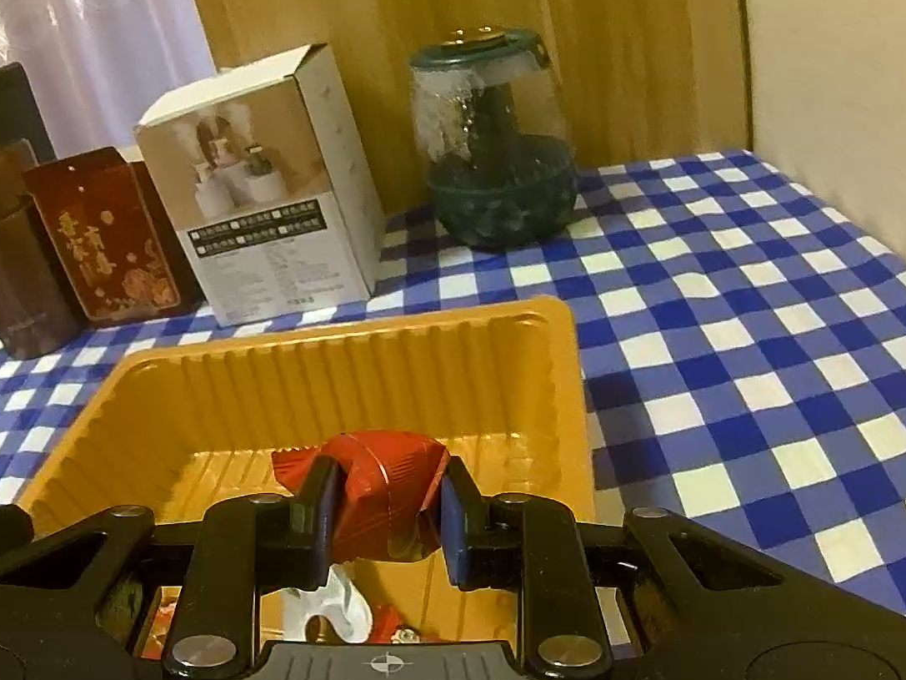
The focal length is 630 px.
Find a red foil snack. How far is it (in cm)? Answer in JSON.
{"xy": [387, 486], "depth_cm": 12.8}
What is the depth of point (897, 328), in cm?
29.4
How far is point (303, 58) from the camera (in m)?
0.425
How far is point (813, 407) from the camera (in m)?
0.273
